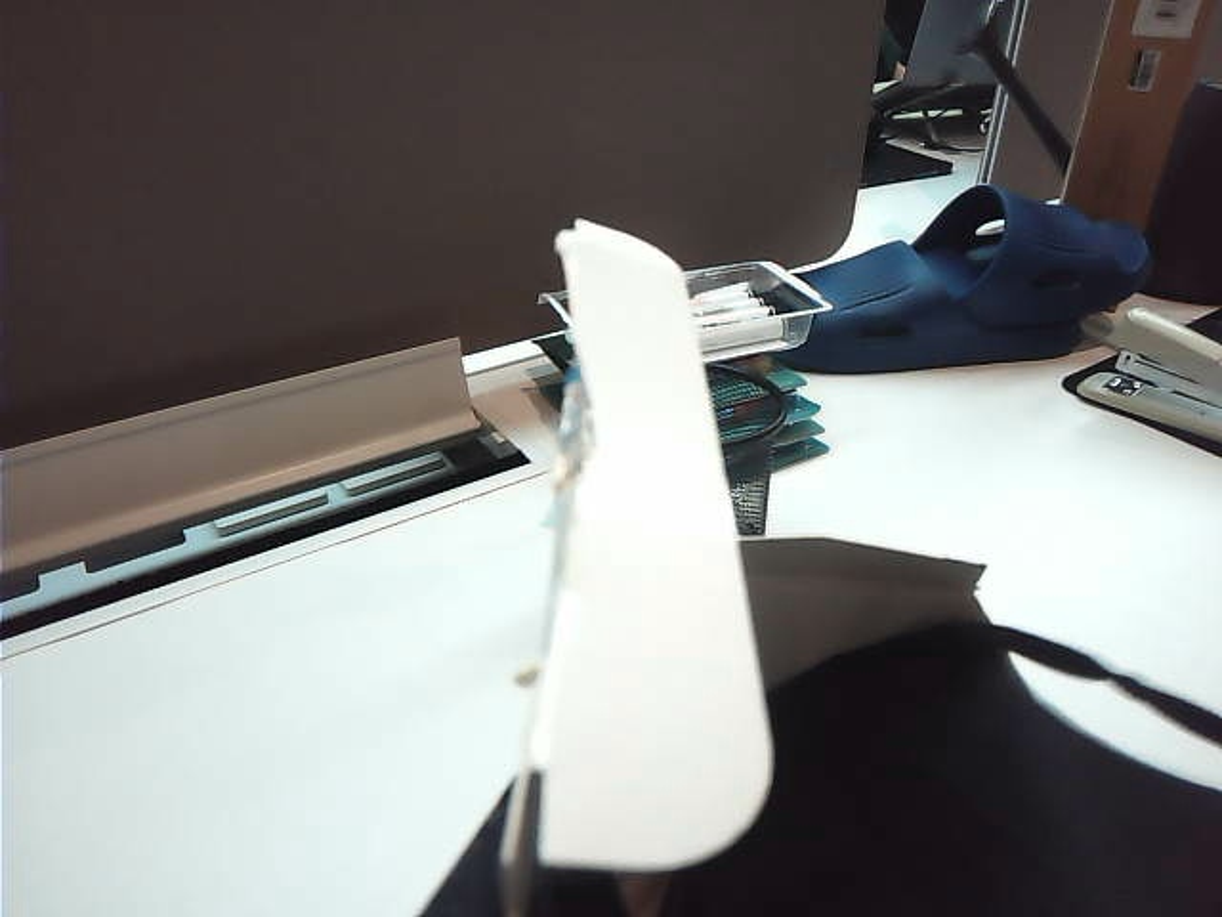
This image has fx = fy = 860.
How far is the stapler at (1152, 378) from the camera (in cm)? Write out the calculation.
Actual span ~ 6.8 cm
Edges: (1140, 417), (1171, 321)
Apparent span = sqrt((1171 - 1140)**2 + (417 - 321)**2) = 101 px
Distance from the camera = focal length * actual span / apparent span = 860 * 6.8 / 101 = 57.9 cm
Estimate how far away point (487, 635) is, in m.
0.44
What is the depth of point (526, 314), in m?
0.67
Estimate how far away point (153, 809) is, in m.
0.35
